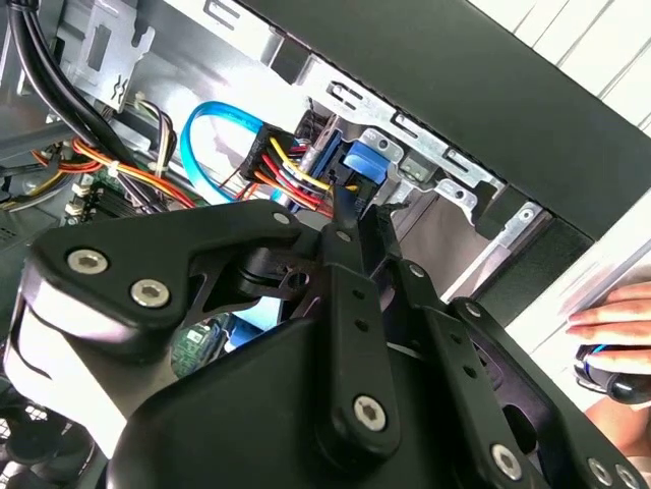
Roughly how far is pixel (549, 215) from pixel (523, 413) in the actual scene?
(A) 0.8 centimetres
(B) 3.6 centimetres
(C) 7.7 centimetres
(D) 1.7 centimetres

(C) 7.7 centimetres

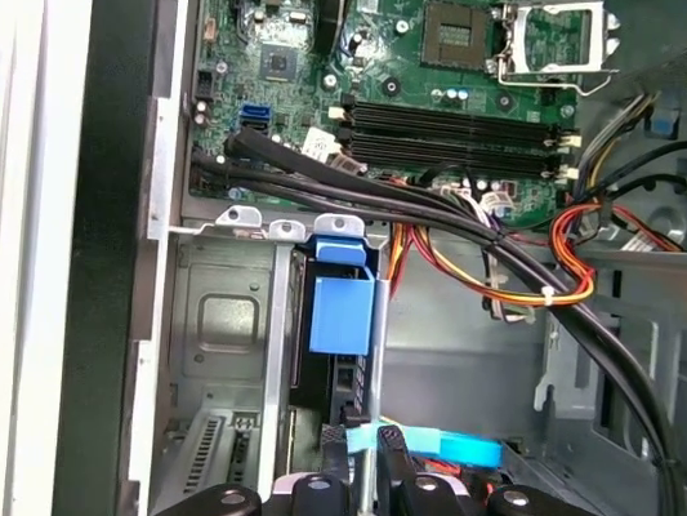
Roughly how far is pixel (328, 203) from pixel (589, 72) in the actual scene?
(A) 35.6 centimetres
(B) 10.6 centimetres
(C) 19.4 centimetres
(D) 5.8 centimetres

(C) 19.4 centimetres

